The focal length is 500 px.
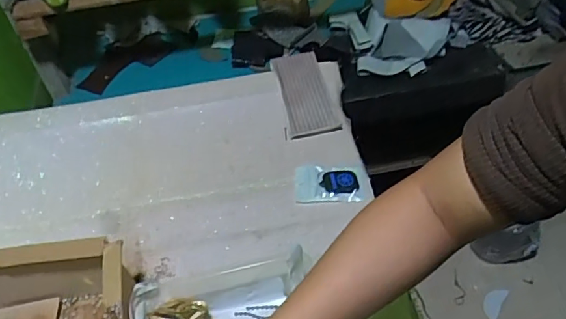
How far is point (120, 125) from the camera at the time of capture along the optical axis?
80.9cm

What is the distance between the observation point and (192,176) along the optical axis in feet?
2.432

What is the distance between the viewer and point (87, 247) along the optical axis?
543mm

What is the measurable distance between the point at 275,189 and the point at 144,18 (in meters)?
0.712

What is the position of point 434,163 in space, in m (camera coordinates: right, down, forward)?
(0.116, 0.003, 0.386)

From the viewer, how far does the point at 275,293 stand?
1.948 feet

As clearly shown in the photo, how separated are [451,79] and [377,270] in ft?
2.455

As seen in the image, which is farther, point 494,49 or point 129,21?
point 129,21

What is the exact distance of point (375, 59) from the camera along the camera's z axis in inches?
40.36

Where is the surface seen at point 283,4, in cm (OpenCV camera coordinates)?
(0.2, -35.2, 115.0)

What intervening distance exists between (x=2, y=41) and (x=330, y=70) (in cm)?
59.4

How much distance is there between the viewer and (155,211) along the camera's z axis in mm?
705

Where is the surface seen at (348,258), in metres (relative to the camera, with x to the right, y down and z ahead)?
(0.048, 0.072, 0.367)

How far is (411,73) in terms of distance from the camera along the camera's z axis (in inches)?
39.88

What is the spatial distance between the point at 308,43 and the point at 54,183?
57.9 centimetres

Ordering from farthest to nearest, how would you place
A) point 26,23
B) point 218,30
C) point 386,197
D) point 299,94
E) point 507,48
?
1. point 218,30
2. point 507,48
3. point 26,23
4. point 299,94
5. point 386,197

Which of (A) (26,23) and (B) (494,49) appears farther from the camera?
(B) (494,49)

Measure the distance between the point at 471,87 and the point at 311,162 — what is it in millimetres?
461

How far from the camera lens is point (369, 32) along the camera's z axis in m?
1.031

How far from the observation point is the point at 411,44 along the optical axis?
1019 mm

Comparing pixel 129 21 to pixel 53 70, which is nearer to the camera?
pixel 53 70

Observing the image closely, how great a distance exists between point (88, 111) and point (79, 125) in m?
0.029

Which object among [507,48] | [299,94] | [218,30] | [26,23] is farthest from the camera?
[218,30]
